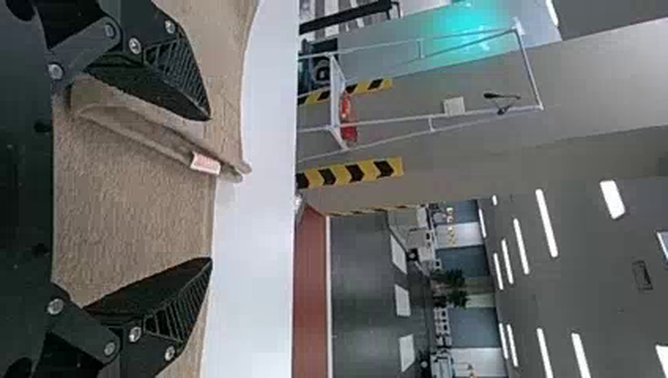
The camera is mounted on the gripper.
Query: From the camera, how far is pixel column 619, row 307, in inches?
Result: 142.8
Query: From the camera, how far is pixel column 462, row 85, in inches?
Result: 85.5
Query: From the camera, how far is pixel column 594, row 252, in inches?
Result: 159.9
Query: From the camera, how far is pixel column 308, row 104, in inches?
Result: 98.1
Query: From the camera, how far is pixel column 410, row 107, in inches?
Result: 87.8
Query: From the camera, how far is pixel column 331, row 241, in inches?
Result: 131.1
